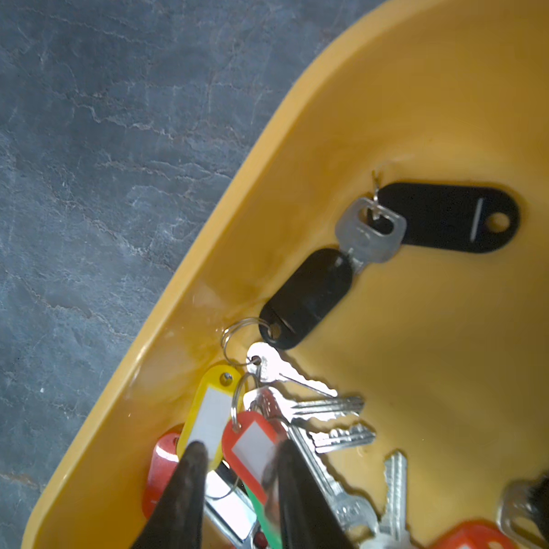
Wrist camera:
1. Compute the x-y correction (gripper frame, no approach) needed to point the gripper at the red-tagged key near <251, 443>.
0.3 centimetres right and 2.8 centimetres down
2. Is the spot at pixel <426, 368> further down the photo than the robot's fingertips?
no
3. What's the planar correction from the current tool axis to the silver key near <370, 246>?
5.1 centimetres right and 4.1 centimetres up
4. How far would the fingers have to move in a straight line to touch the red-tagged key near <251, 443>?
~3.5 centimetres
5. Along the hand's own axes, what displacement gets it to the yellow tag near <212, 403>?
1.5 centimetres left, 2.8 centimetres down and 4.1 centimetres forward
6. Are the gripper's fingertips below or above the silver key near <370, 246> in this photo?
below
